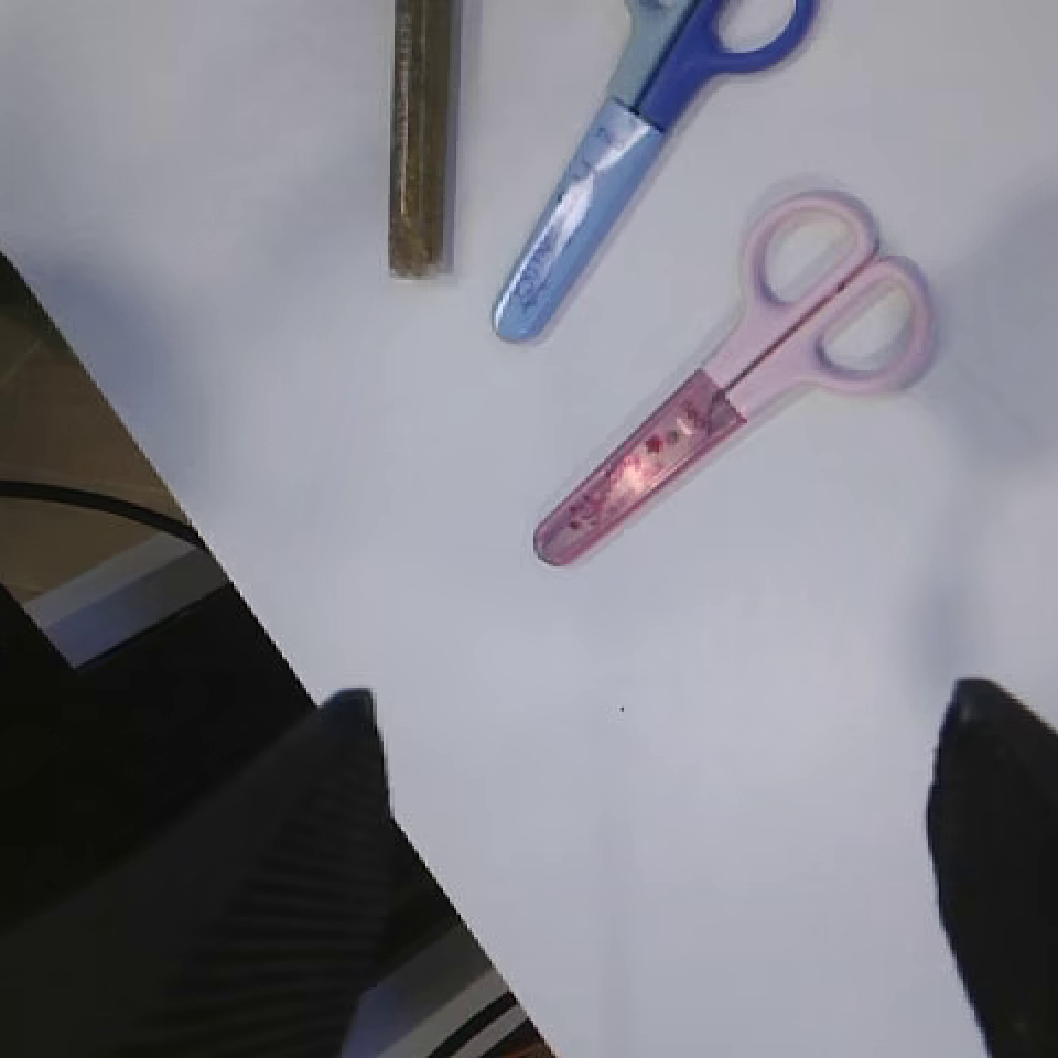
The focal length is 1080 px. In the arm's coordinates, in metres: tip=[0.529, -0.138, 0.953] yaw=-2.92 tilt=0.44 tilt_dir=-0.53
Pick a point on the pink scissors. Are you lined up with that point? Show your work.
Pink scissors: at (770, 364)
Where the gripper would land: (845, 508)
Gap right in the image ≈ -0.020 m
Gap up in the image ≈ 0.035 m
Image right, in the arm's axes = (cos(yaw), sin(yaw)) = (cos(-2.92), sin(-2.92)) = (-0.976, -0.220)
Image up, in the arm's axes = (-sin(yaw), cos(yaw)) = (0.220, -0.976)
Move = gap right · image right + gap up · image up = -0.020 · (-0.976, -0.220) + 0.035 · (0.220, -0.976) = (0.027, -0.030) m
Target = tip + move = (0.529, -0.138) + (0.027, -0.030) = (0.556, -0.168) m
Length of the move = √(0.027² + (-0.030)²) = 0.040 m
Lined up (within 0.02 m)? 0.040 ≥ 0.02, so no
